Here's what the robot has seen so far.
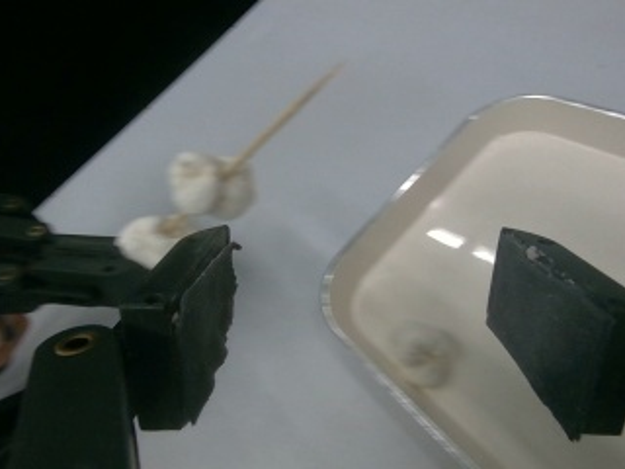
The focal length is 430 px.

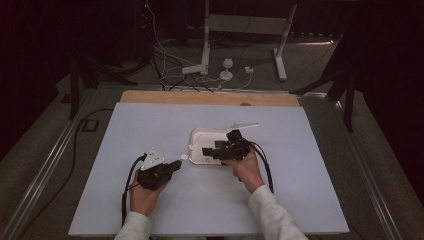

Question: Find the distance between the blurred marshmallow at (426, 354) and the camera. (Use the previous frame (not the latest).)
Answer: 17.3 cm

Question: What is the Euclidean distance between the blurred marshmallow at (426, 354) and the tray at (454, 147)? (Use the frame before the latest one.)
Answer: 10.4 cm

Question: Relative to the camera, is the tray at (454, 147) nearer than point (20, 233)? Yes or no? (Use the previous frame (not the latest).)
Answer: No

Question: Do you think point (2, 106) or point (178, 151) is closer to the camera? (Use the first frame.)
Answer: Point (178, 151)

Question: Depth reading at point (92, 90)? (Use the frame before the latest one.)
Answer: 61.5 cm

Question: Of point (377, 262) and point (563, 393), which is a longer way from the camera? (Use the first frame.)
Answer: Point (377, 262)

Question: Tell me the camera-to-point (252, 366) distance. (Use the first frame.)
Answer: 21.3 cm

